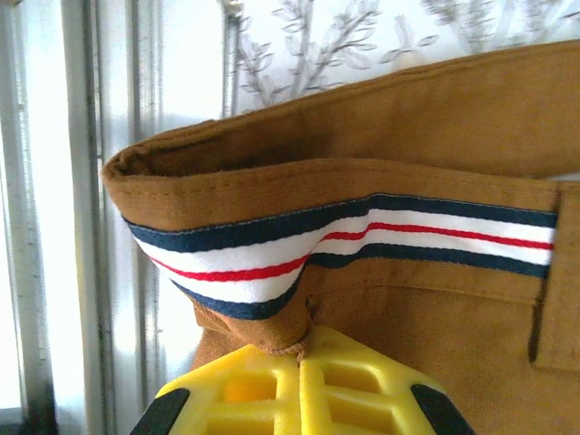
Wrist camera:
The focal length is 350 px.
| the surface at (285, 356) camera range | 7.9 centimetres |
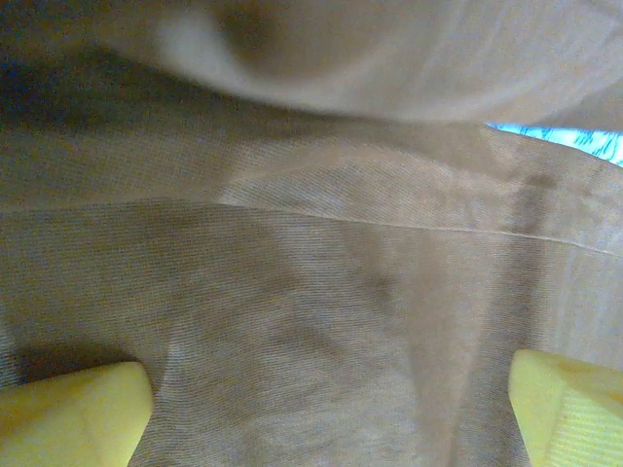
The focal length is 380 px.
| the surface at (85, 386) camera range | 7.3 centimetres |
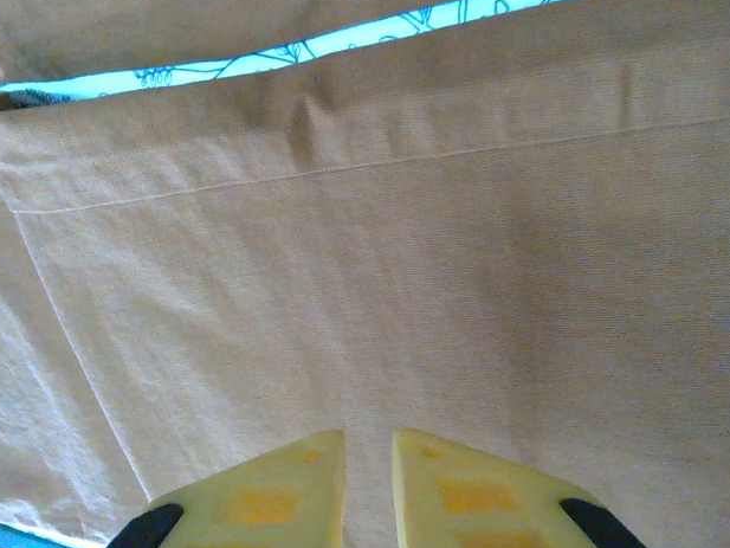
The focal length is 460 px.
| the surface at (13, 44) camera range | 15.6 centimetres |
